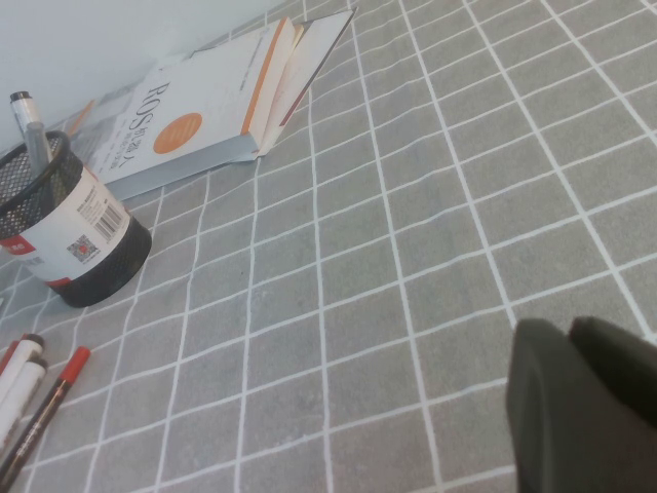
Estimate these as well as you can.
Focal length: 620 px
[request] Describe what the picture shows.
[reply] A grey surface with a white grid pattern holds some books, a black mesh cup with a pen in it and a few loose pens and markers, with a dark blurry gripper part at the lower right.
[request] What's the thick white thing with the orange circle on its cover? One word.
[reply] Book
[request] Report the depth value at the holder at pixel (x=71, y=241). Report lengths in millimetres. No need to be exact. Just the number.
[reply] 434
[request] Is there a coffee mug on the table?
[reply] No, no mug in view.
